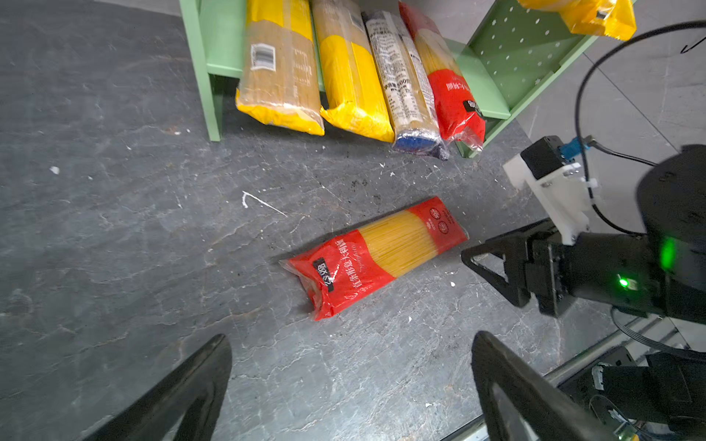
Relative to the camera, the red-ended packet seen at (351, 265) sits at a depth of 0.32 metres.
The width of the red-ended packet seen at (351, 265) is 0.08 metres.
